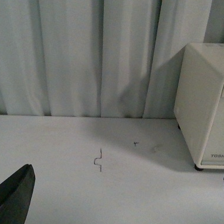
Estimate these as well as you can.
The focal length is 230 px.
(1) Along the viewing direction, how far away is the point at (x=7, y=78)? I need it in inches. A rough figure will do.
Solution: about 21 in
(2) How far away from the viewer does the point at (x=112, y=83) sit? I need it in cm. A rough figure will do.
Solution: about 55 cm
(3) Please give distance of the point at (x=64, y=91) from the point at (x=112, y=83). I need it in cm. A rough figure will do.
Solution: about 12 cm
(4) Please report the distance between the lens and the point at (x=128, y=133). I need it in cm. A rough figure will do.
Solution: about 57 cm
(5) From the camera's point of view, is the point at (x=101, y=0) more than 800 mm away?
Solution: no
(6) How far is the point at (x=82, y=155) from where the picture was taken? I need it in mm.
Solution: about 493 mm
